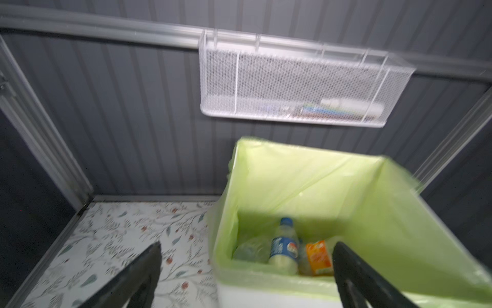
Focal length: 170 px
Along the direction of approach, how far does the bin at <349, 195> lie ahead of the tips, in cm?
I'd say 22.7 centimetres.
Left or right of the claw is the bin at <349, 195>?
right
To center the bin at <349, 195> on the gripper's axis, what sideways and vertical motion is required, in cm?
It's 22.3 centimetres to the right and 14.9 centimetres down.
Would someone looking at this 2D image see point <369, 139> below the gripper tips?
No.
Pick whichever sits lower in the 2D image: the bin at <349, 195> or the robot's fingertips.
In the 2D image, the robot's fingertips appear lower than the bin at <349, 195>.
